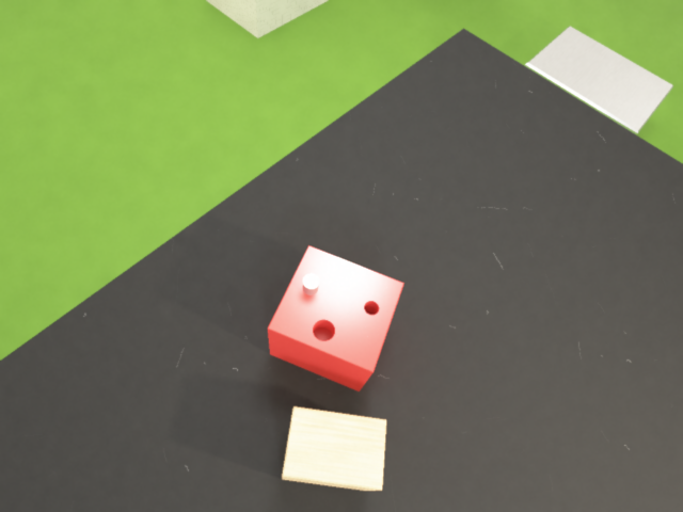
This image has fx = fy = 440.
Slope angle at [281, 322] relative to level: 0 degrees
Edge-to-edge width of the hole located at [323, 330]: 18 millimetres
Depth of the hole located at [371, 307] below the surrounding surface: 23 millimetres
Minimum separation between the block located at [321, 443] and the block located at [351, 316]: 31 millimetres
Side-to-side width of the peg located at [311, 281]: 13 millimetres
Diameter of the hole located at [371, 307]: 13 millimetres
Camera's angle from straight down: 29 degrees
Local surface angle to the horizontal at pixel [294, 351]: 90 degrees
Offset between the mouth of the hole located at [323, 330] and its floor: 18 millimetres
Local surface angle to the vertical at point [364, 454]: 90 degrees
